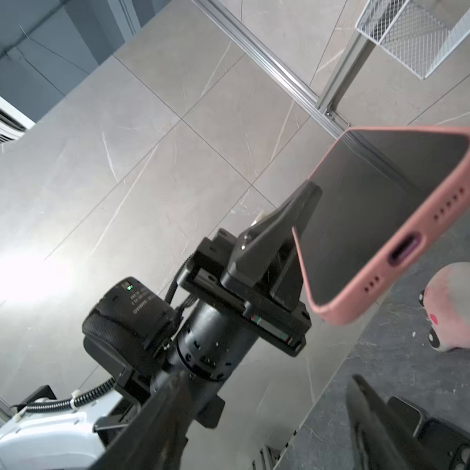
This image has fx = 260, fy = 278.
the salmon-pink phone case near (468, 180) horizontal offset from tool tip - Right: 2.1 in.
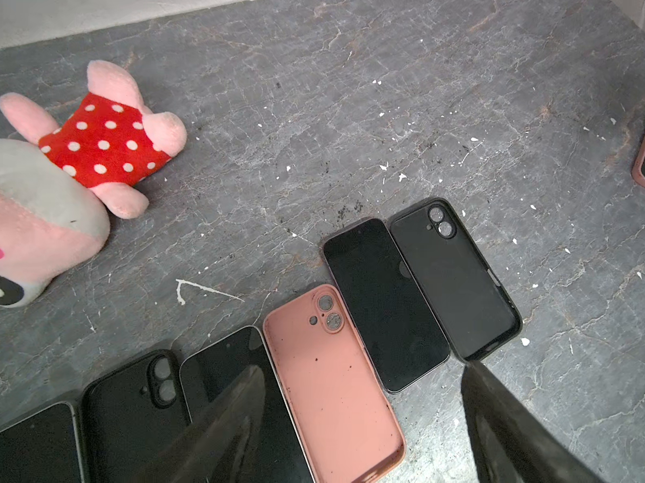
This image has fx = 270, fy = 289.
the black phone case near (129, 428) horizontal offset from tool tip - Left: 7.4 in.
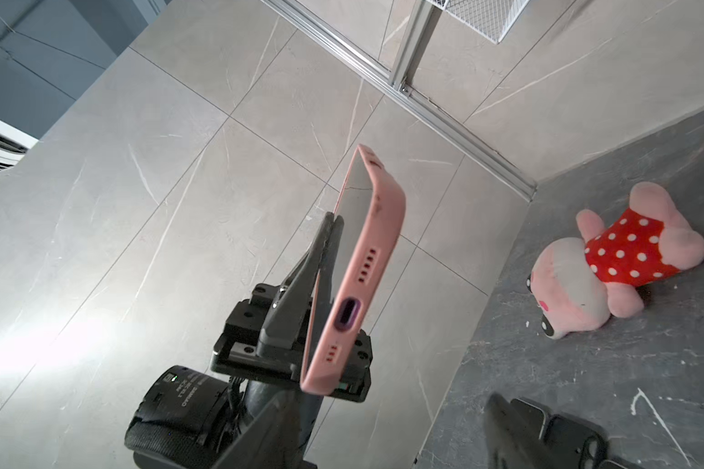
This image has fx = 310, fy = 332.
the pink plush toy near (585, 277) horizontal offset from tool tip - Right: 9.0 in.
